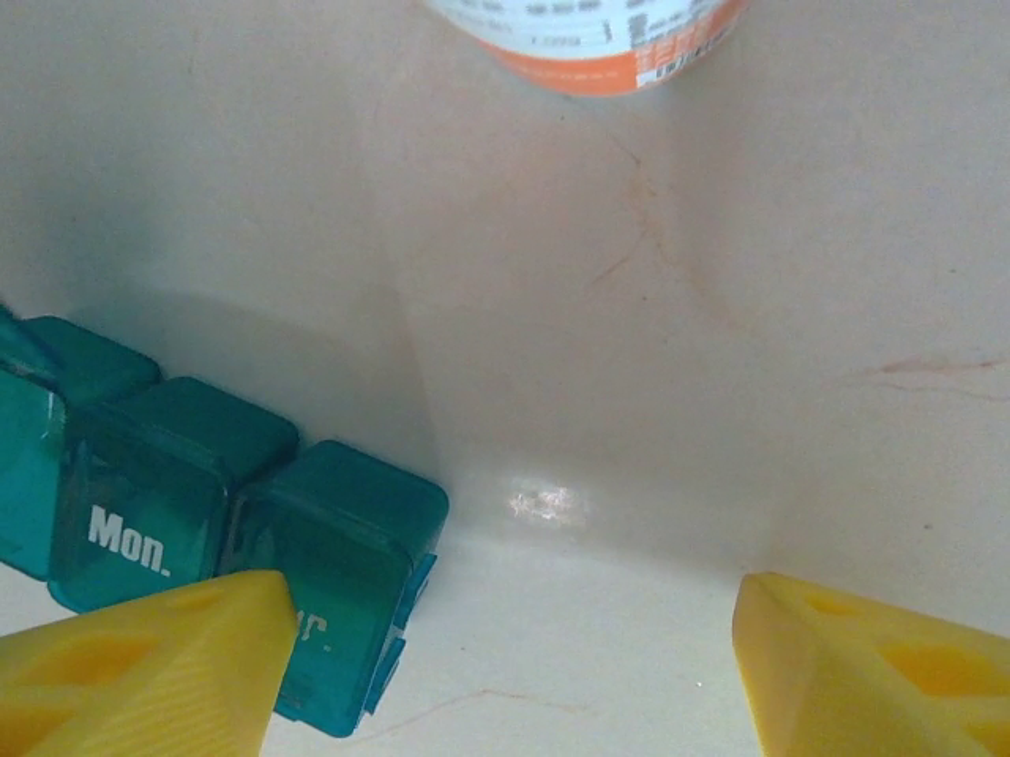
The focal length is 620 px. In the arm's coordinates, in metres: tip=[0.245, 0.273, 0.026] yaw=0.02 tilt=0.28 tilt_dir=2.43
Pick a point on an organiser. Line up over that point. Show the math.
Organiser: at (207, 491)
Going straight down, the gripper lands at: (526, 555)
Gap right in the picture ≈ -0.045 m
Gap up in the picture ≈ 0.017 m
Picture right, in the arm's axes = (cos(yaw), sin(yaw)) = (cos(0.02), sin(0.02)) = (1.000, 0.020)
Picture up, in the arm's axes = (-sin(yaw), cos(yaw)) = (-0.020, 1.000)
Move = gap right × picture right + gap up × picture up = -0.045 × (1.000, 0.020) + 0.017 × (-0.020, 1.000) = (-0.045, 0.016) m
Goal = tip + move = (0.245, 0.273) + (-0.045, 0.016) = (0.200, 0.289) m
Length of the move = √((-0.045)² + 0.016²) = 0.048 m
Lined up to begin with (within 0.02 m)? 0.048 ≥ 0.02, so no
